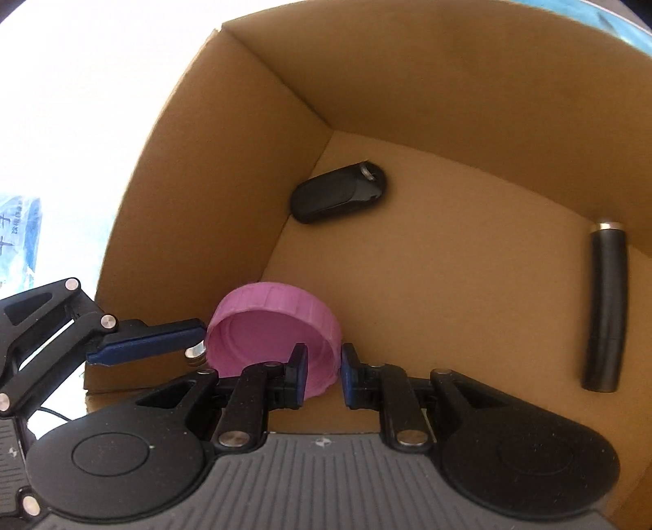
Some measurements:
- How far away from the viewer does the point at (491,199) sit in inches? Roughly is fine.
- Approximately 5 inches
- Let me know the depth of the point at (446,414). I need it in inches. Roughly is fine.
- Approximately 3 inches
- From the camera, how far is the point at (483,461) in inches? Roughly is fine.
- Approximately 2 inches
- Which is closer: the point at (383,193), the point at (476,391)?
- The point at (476,391)
- what is distance between the point at (383,193) and the point at (483,461)
I need it in inches. Roughly is fine.
- Approximately 5 inches
- How do the point at (355,240) and the point at (199,422) compare, which is closer to the camera?
- The point at (199,422)
- Please estimate how far the point at (199,422) lies from the point at (476,391). I need it in inches. Roughly is fine.
- Approximately 3 inches
- Next, the distance between the point at (355,240) and the point at (446,414). I need it in inches. Roughly is fine.
- Approximately 4 inches
